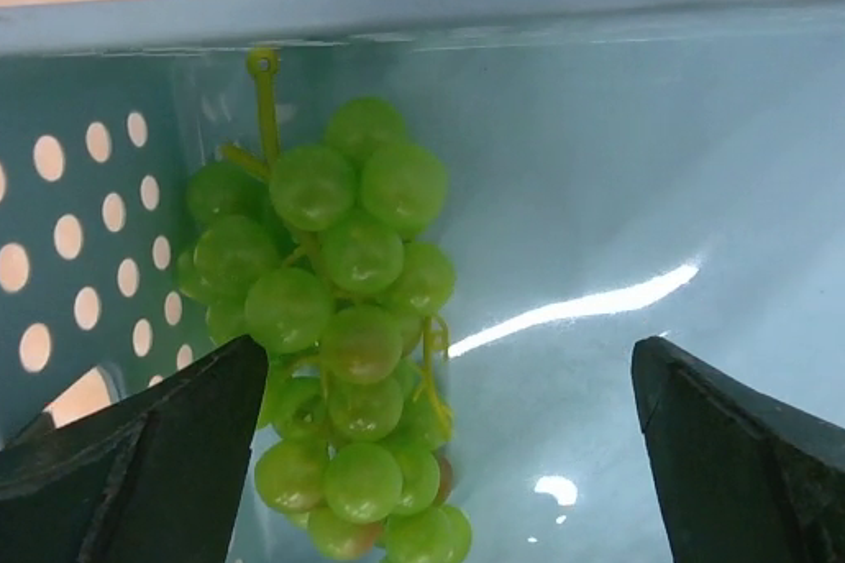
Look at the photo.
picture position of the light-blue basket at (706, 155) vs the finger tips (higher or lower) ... Higher.
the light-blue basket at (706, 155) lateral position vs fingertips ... Right 6.6 cm.
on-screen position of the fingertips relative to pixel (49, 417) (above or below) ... Above.
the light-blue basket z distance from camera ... 16.5 cm.
